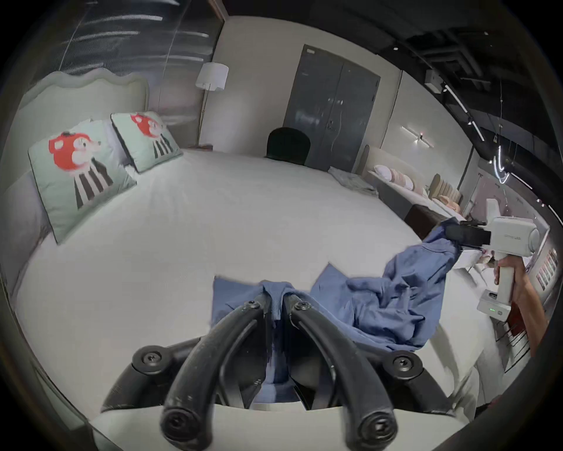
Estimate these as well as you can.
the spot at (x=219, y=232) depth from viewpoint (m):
0.40
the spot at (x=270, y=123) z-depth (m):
2.29
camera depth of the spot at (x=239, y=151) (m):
2.45
